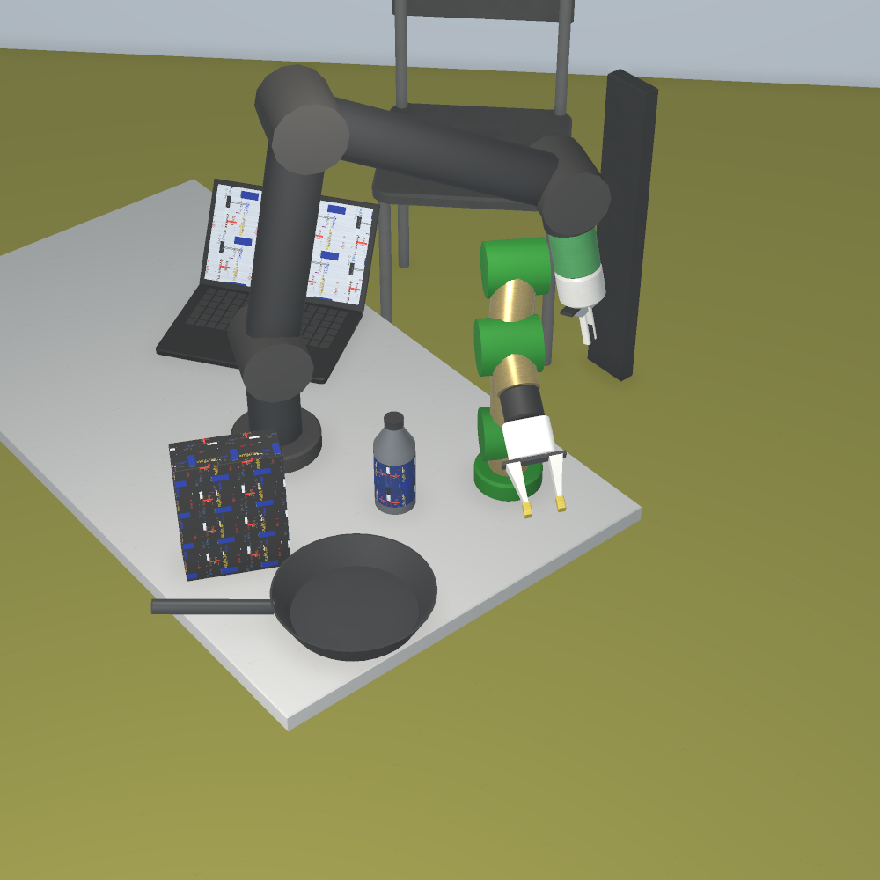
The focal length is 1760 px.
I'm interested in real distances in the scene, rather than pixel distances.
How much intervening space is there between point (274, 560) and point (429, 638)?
26.7 centimetres

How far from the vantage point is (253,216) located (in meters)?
3.12

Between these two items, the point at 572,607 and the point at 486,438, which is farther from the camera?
the point at 572,607

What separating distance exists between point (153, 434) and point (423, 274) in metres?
1.74

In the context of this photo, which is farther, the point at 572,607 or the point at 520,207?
the point at 520,207

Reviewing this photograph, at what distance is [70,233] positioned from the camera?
330.4cm

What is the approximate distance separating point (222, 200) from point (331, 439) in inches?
22.09

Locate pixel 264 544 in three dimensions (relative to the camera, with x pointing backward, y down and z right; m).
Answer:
(-2.577, 0.153, -0.257)

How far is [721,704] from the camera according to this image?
11.056ft

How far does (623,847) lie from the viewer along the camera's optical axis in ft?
10.21

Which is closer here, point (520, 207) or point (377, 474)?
point (377, 474)

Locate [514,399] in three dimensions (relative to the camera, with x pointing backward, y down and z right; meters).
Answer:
(-2.437, -0.056, 0.103)

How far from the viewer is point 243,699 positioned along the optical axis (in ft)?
11.08

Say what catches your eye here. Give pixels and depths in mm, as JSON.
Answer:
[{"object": "pan", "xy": [339, 597], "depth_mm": 2560}]

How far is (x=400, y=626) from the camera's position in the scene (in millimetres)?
2515

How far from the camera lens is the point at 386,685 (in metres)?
3.40

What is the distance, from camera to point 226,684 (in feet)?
11.18

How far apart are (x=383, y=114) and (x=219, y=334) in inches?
26.71
